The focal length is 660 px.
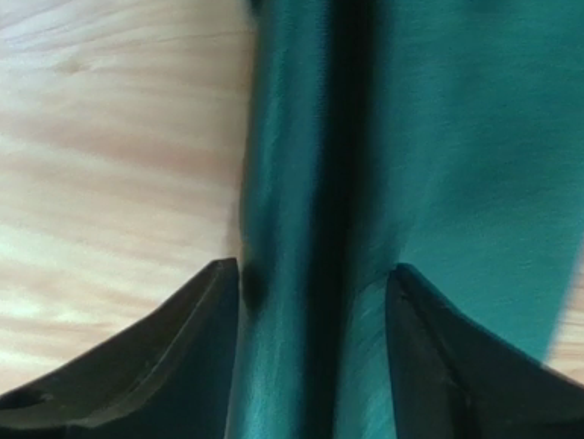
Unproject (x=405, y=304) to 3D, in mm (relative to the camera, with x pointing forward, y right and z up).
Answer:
(113, 20, -15)

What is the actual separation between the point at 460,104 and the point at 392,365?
0.208 feet

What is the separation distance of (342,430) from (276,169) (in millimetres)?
78

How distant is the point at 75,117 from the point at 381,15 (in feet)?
0.244

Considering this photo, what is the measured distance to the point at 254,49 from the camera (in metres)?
0.149

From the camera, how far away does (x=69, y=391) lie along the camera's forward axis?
3.07 inches

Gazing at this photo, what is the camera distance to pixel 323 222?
0.157m

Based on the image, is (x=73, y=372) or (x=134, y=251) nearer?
(x=73, y=372)

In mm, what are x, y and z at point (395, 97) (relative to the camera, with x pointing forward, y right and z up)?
(145, 23, 27)

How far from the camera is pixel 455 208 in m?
0.165

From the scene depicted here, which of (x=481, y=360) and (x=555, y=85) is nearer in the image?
(x=481, y=360)

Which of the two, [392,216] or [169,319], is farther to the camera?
[392,216]

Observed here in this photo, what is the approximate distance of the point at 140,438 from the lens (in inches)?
2.70

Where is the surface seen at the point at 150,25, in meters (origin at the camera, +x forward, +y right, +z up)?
(0.144, -0.031, 0.043)

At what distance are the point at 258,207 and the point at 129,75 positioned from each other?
4.2cm

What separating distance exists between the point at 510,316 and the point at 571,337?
0.097 ft

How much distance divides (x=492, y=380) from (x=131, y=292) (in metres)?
0.123

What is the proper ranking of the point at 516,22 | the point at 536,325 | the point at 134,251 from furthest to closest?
the point at 536,325 > the point at 134,251 > the point at 516,22

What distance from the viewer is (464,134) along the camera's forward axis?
0.155 m

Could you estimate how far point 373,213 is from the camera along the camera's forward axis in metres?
0.156

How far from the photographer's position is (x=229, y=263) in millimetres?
151

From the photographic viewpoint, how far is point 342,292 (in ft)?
0.546

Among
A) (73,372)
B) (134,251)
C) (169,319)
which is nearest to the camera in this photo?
(73,372)
